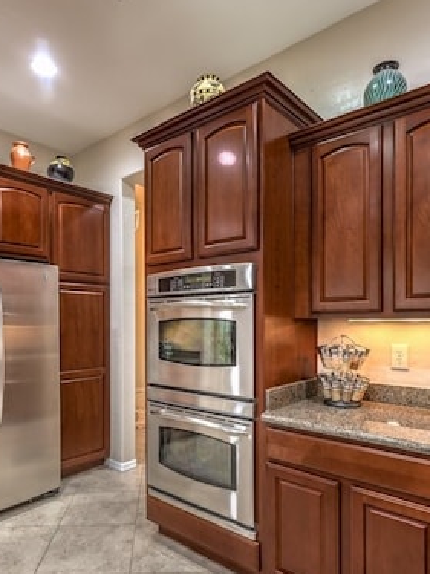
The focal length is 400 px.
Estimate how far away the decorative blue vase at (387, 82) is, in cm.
195.2
